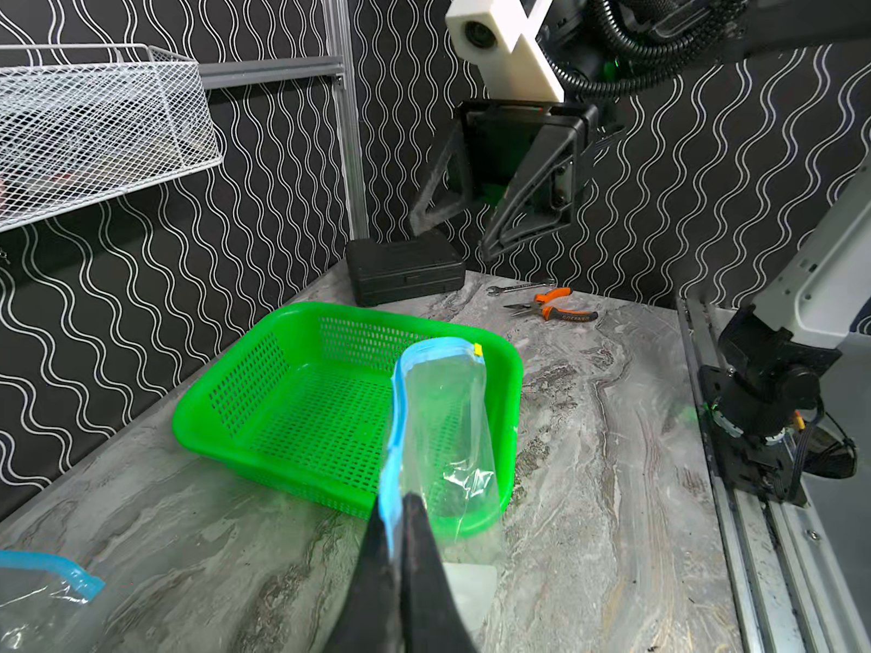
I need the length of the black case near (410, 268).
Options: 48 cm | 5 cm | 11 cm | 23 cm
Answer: 23 cm
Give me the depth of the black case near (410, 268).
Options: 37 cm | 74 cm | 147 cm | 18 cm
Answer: 74 cm
